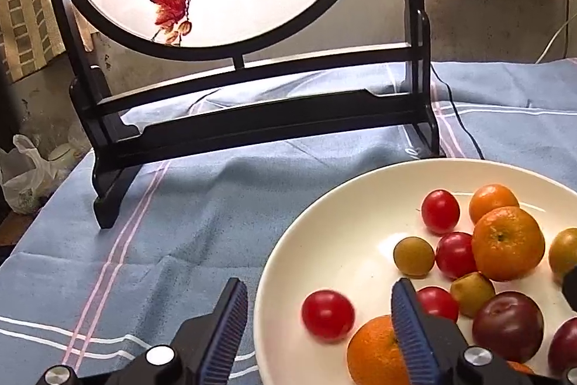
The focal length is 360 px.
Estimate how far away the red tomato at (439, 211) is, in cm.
25.8
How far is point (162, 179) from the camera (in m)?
0.371
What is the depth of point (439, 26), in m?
0.906
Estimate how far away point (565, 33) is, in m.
0.823
